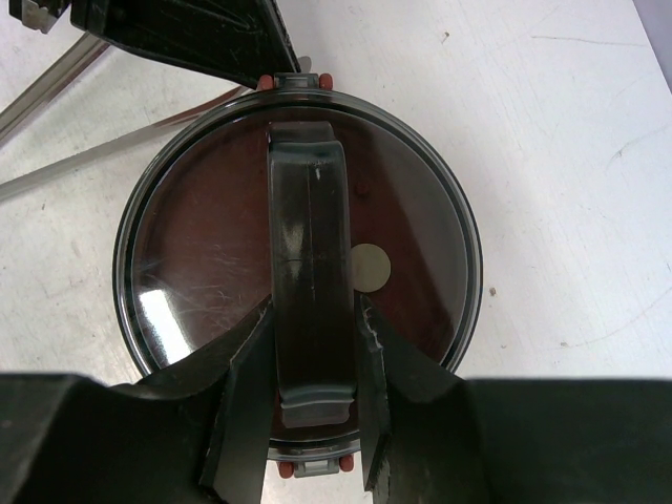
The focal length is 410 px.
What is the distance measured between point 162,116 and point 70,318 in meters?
0.16

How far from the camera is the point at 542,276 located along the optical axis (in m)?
0.33

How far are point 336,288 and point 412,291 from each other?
2.27 inches

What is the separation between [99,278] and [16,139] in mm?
113

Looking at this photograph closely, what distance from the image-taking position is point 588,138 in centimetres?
33.7

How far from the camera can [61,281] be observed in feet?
0.94

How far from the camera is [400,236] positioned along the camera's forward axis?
17.1 centimetres

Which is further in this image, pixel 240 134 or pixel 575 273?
pixel 575 273

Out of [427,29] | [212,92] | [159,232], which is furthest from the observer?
[427,29]

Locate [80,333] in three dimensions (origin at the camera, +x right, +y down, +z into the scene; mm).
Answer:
(-180, 53, 286)

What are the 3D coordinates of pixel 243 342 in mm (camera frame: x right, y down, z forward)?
(-22, 20, 97)

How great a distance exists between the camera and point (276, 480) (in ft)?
0.98

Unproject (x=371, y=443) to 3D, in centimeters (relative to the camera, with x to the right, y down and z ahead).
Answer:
(0.6, 3.4, 7.4)

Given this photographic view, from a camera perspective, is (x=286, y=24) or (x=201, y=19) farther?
(x=286, y=24)

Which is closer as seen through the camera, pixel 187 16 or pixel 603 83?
pixel 187 16

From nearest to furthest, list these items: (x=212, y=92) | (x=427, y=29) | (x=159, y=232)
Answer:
1. (x=159, y=232)
2. (x=212, y=92)
3. (x=427, y=29)

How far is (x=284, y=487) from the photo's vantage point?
11.77 inches

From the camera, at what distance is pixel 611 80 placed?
1.117ft

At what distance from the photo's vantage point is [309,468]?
0.16 meters

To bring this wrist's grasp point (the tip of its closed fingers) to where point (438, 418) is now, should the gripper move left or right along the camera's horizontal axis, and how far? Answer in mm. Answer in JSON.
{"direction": "right", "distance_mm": 17}

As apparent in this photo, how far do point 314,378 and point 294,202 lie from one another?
5.3 centimetres

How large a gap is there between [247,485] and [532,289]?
303 millimetres

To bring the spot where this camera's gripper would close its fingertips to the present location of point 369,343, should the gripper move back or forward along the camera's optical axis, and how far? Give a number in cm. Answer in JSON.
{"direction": "back", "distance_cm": 5.2}

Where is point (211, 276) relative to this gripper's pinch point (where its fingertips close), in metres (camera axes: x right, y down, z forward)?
(-0.040, -0.010, 0.004)

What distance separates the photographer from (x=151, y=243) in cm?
15.2

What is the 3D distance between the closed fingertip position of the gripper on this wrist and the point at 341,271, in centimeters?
3.0

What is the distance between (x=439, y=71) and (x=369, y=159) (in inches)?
8.00
